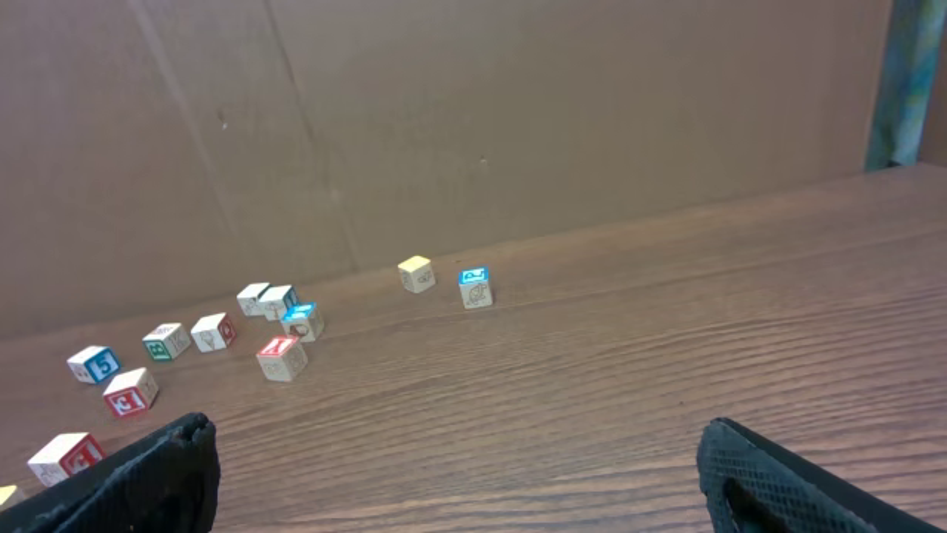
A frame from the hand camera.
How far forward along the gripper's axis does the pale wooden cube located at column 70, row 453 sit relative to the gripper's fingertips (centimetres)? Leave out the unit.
20.6
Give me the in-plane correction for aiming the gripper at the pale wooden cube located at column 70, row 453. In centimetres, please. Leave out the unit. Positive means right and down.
(-31.7, +22.1)
